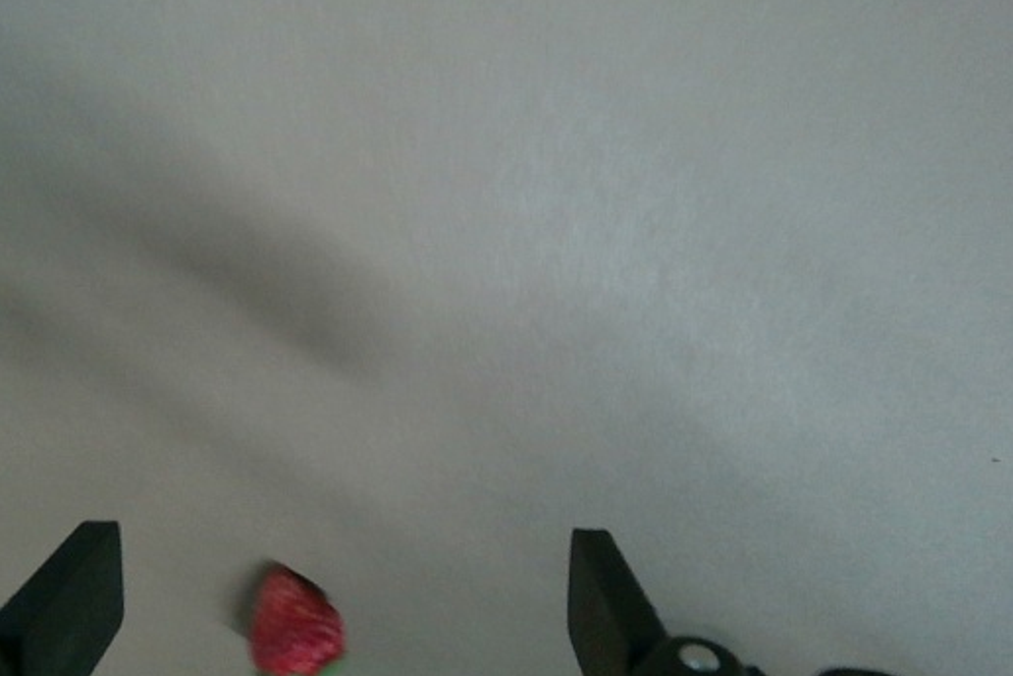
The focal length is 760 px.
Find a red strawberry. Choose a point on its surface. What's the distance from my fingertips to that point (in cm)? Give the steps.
Where the fingertips would meet: pixel (347, 571), depth ≈ 16.4 cm
Red strawberry: pixel (299, 633), depth ≈ 24.1 cm
Ahead = object depth - fingertip depth = 24.1 - 16.4 = 7.7 cm
Right of the fingertips ≈ -2.0 cm
Down from the fingertips ≈ 4.9 cm
Total distance = sqrt(ahead^2 + right^2 + down^2) = sqrt(7.7^2 + (-2.0)^2 + 4.9^2) = 9.3 cm
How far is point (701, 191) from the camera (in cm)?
24.3
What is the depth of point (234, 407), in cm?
24.3
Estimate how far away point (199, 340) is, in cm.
23.6
